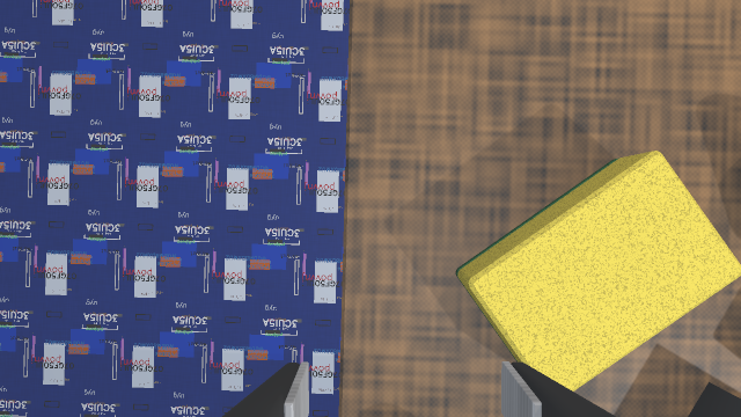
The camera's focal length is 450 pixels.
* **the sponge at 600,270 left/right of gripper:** right
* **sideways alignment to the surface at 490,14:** 5 centimeters to the right
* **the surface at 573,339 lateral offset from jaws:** 8 centimeters to the right
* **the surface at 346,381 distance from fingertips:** 12 centimeters
